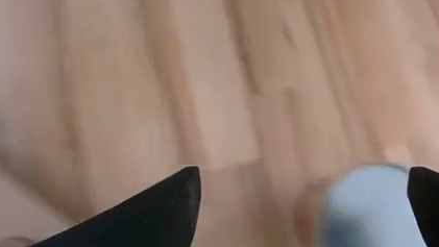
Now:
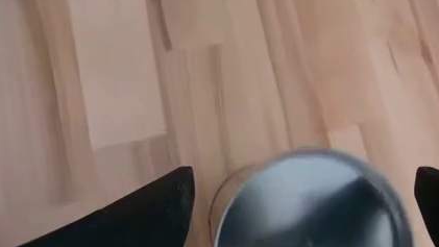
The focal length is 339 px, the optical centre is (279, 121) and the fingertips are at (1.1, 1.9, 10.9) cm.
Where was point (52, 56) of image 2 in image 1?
[178, 108]
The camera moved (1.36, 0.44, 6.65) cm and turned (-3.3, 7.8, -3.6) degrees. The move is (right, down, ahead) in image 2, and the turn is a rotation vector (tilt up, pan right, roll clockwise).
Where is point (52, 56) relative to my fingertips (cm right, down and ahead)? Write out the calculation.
In image 1: (178, 108)
Lens distortion: small
Without the rotation = (178, 108) rotated by (3.3, -7.8, 3.6) degrees = (126, 79)
Parallax in x = 126 − 52 = 74 px
Pixels from centre = 126 − 279 = -153 px
Depth = (focal length × move right − pixels from centre × move ahead) / parallax = (339 × 1.36 − (-153) × 6.65) / 74 = (461.04 − (-1017.45)) / 74 = 1478.49 / 74 = 20.0 cm
Right of the camera ≈ -13.6 cm
Down from the camera ≈ -3.8 cm
Offset = (right, down, depth) − fingertips = (-13.6, -3.8, 20.0) − (1.1, 1.9, 10.9) = (-14.7, -5.7, 9.1) cm
If I closed now, would that point be between the fingertips? no
